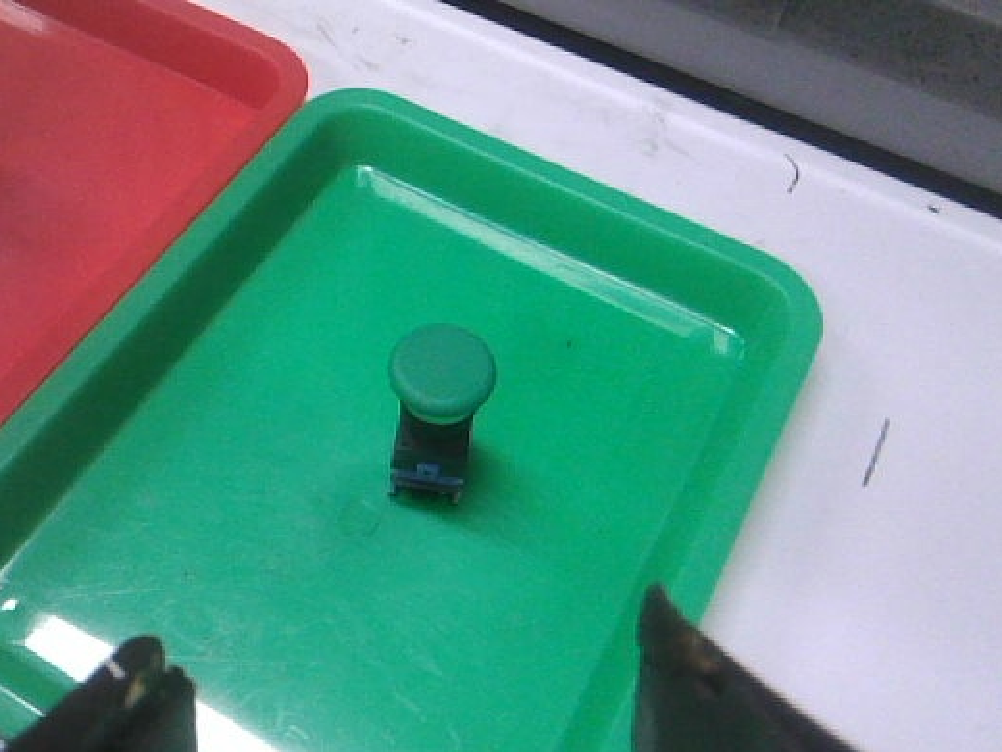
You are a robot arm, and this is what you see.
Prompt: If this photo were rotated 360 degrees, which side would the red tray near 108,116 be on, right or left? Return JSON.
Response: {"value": "left"}

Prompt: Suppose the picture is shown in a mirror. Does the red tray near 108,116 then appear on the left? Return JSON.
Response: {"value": "no"}

